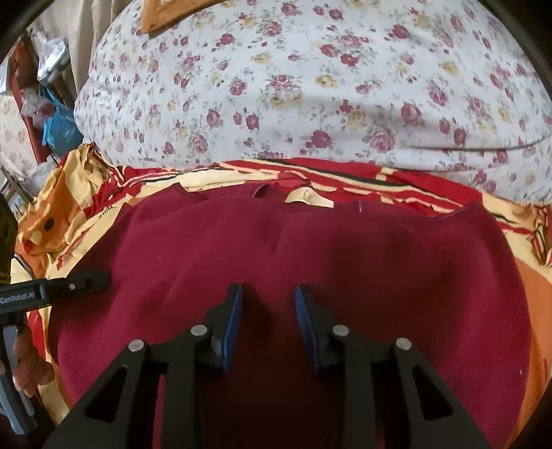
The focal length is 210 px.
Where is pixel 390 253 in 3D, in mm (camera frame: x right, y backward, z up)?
(77, -116, -11)

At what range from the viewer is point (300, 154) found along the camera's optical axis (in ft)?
0.83

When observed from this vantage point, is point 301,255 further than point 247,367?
Yes

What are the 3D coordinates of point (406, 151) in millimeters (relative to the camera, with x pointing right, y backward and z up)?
(162, -193, 98)

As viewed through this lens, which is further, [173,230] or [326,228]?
[173,230]

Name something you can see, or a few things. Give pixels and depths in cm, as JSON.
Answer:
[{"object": "floral pillow", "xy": [311, 86], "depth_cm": 20.0}]

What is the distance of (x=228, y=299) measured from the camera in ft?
0.33

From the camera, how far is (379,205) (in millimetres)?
163

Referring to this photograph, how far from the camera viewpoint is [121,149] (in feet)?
1.26

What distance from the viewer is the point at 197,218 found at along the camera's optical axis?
16.7 cm

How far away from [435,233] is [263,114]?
234 mm

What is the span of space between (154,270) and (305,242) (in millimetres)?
115

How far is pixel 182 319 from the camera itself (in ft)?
0.37

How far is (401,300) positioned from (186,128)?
13.95 inches

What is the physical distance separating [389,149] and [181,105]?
0.32m

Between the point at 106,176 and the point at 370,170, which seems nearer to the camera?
the point at 370,170

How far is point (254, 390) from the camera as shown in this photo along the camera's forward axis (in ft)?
0.26

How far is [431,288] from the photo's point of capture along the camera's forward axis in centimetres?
9.3
